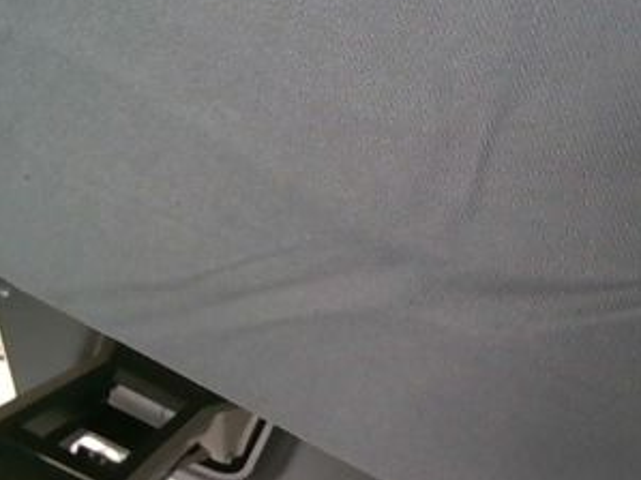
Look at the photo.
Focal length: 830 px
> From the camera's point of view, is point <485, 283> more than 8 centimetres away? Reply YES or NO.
YES
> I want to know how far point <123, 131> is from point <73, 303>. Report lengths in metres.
0.051 metres
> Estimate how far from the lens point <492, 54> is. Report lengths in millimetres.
182 millimetres
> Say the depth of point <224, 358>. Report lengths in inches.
8.9 inches
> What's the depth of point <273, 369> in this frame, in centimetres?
22.3 centimetres
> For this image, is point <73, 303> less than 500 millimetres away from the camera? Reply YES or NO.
YES
